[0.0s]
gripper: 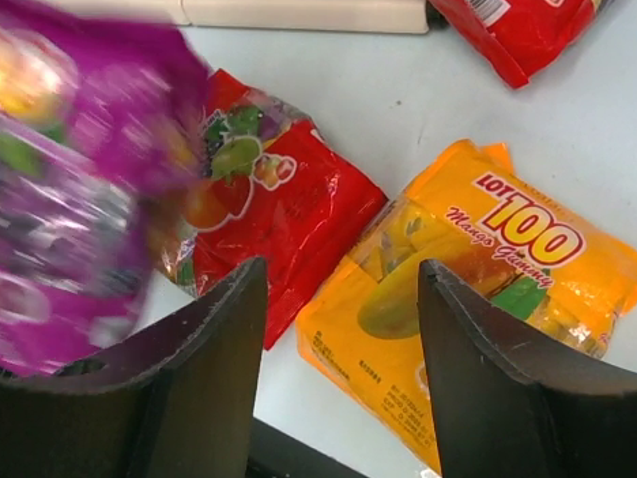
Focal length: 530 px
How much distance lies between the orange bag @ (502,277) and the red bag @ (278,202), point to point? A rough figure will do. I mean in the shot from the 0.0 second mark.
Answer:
It's about 149mm.
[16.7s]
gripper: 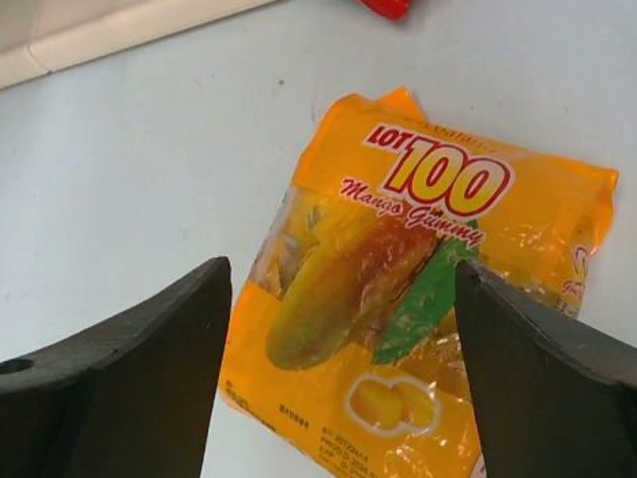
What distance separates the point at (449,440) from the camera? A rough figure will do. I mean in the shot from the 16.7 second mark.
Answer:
Somewhere near 185mm.
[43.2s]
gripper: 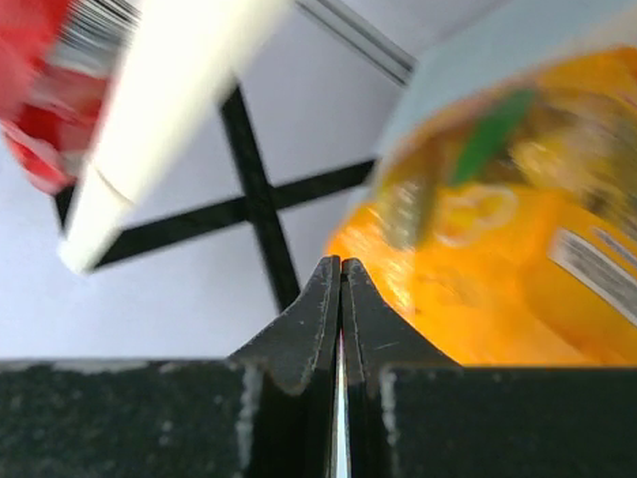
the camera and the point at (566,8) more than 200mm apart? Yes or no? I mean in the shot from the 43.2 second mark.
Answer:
yes
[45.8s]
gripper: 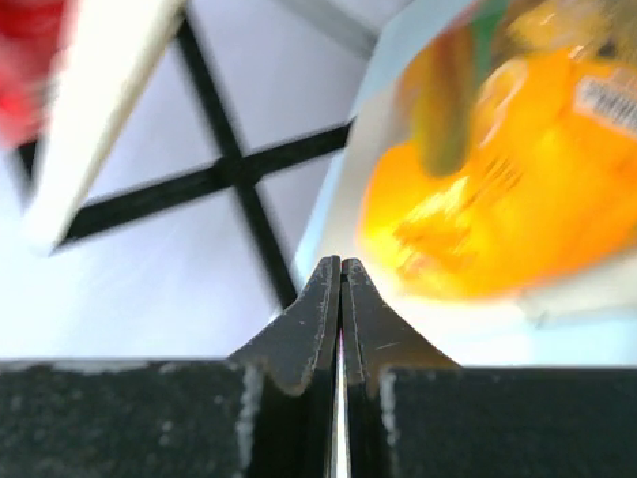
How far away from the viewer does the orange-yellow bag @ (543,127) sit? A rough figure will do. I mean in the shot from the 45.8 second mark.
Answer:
166mm.
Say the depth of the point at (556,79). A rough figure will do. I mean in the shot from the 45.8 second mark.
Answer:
169mm.
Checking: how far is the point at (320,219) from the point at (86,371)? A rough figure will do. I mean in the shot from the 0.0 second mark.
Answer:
Around 270mm.
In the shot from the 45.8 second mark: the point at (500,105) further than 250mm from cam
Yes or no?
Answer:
no
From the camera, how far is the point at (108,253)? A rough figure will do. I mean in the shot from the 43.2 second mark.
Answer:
Roughly 401mm from the viewpoint.
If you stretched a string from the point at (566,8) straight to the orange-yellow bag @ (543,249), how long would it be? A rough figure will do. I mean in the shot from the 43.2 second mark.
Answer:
Approximately 348mm.
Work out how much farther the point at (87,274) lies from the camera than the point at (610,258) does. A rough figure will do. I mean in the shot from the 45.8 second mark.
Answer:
Around 320mm, I think.
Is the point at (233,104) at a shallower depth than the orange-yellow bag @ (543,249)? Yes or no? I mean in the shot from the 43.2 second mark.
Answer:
no
